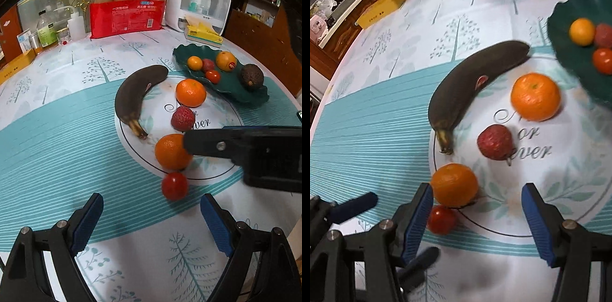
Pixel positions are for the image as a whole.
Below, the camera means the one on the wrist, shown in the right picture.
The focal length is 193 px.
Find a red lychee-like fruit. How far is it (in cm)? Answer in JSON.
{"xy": [495, 142], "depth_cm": 15.7}
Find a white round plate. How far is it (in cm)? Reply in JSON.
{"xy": [587, 171], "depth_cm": 14.5}
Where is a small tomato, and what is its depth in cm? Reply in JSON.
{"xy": [442, 219], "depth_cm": 15.1}
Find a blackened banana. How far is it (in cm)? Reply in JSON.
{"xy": [473, 80], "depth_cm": 19.9}
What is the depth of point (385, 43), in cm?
37.8
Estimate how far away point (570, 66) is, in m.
0.161
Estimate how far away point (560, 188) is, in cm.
14.8
